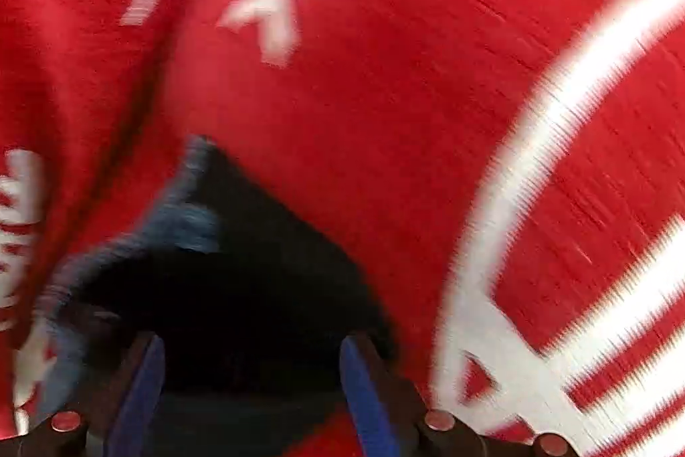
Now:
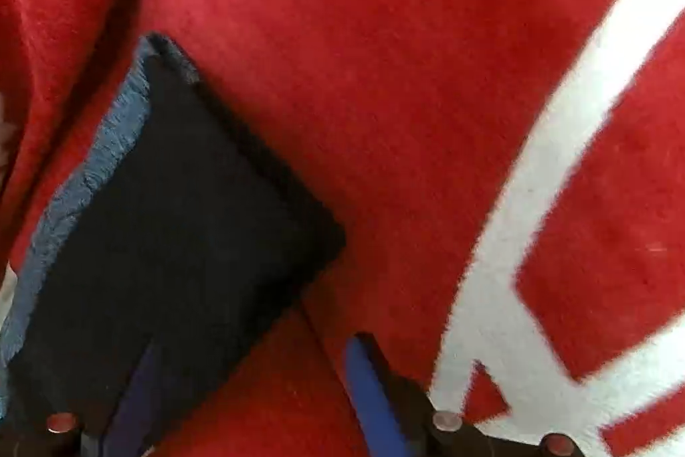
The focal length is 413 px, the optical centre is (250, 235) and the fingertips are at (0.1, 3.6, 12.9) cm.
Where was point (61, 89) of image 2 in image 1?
[97, 157]
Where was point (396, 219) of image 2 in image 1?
[397, 245]
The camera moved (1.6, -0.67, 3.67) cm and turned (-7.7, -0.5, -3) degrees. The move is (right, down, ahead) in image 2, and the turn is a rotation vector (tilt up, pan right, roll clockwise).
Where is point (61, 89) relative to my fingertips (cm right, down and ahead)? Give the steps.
Match in image 1: (97, 157)
Lens distortion: too large to triangulate
Depth ≈ 22.3 cm
Right of the camera ≈ -11.6 cm
Down from the camera ≈ -9.0 cm
From the fingertips = (right, down, depth) - fingertips = (-11.6, -9.0, 22.3) - (0.1, 3.6, 12.9) = (-11.7, -12.6, 9.4) cm
If I closed now, would that point be between the fingertips? no
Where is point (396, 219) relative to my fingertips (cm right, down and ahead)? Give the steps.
Match in image 1: (397, 245)
Lens distortion: too large to triangulate
Depth ≈ 11.4 cm
Right of the camera ≈ 4.2 cm
Down from the camera ≈ -0.5 cm
From the fingertips = (right, down, depth) - fingertips = (4.2, -0.5, 11.4) - (0.1, 3.6, 12.9) = (4.1, -4.1, -1.5) cm
If I closed now, would that point be between the fingertips? no
